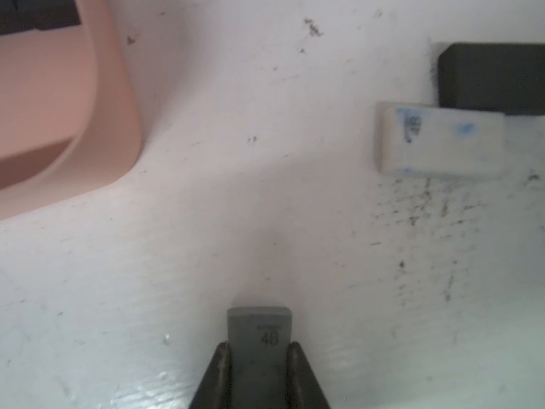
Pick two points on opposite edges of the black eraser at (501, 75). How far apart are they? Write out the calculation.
Real size ≈ 2.6 cm
Edges: (501, 111), (502, 43)
Apparent size = √((502 − 501)² + (111 − 43)²) = 68 px
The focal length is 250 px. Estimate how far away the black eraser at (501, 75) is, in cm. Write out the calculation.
Distance = focal length × real size / apparent size = 250 × 2.6 / 68 = 9.6 cm
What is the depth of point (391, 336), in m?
0.101
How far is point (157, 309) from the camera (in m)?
0.100
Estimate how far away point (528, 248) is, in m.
0.104
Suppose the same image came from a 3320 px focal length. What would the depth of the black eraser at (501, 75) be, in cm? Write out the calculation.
Distance = focal length × real size / apparent size = 3320 × 2.6 / 68 = 126.9 cm
